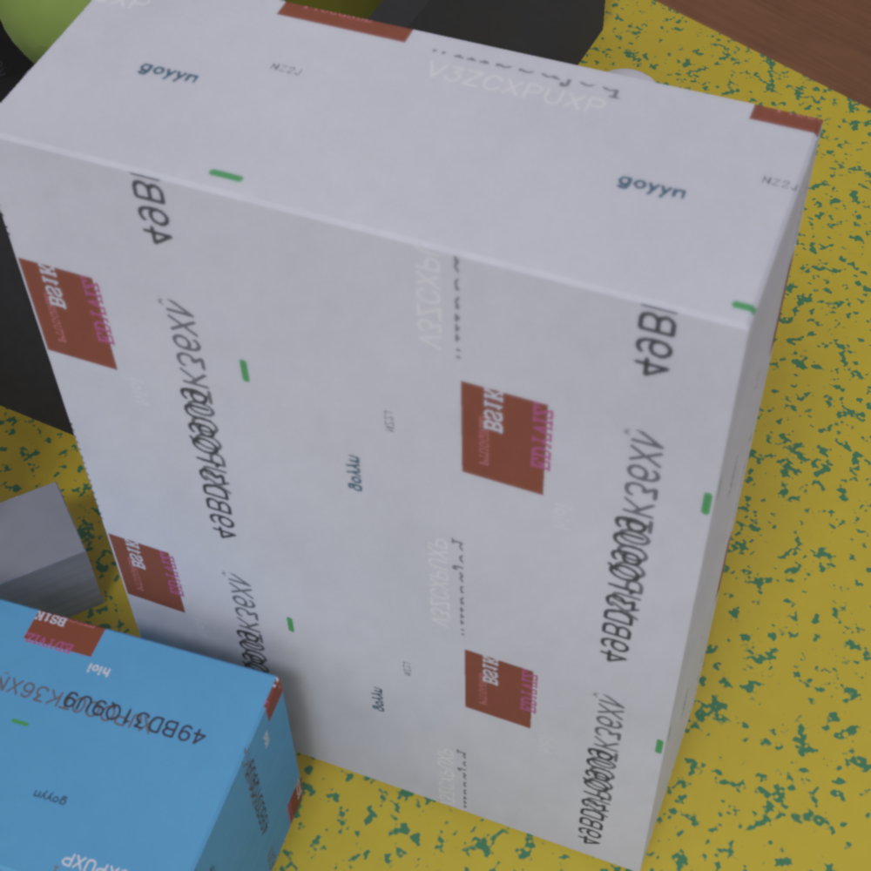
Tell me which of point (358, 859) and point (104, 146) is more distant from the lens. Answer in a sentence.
That's point (358, 859).
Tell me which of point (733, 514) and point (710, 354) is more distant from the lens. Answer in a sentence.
That's point (733, 514).
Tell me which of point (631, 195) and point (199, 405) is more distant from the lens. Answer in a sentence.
That's point (199, 405).
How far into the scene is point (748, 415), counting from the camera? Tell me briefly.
Close to 32.2cm.
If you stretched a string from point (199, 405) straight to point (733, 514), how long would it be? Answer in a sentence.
It's about 13.7cm.
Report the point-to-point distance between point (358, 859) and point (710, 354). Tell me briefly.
Around 23.0cm, point to point.
